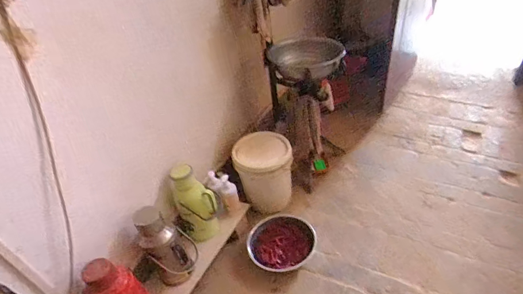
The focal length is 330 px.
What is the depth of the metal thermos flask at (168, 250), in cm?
140.6
